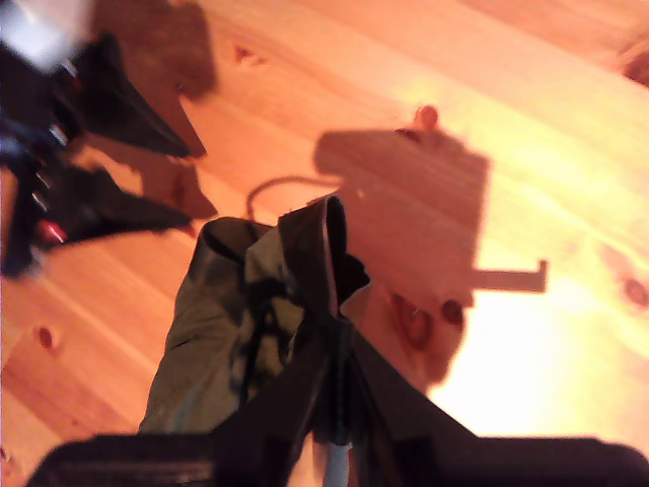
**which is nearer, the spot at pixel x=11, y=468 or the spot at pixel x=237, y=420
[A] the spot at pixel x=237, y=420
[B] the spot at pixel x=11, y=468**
[A] the spot at pixel x=237, y=420

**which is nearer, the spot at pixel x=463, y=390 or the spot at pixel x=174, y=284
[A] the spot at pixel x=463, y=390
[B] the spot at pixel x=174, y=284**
[A] the spot at pixel x=463, y=390

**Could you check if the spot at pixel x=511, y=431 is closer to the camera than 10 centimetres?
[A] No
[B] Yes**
[A] No

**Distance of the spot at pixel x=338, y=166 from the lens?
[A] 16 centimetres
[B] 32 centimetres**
[B] 32 centimetres

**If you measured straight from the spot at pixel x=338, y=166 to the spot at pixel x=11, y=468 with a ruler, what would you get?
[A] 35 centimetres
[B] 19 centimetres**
[A] 35 centimetres

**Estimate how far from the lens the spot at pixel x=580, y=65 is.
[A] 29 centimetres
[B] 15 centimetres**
[A] 29 centimetres

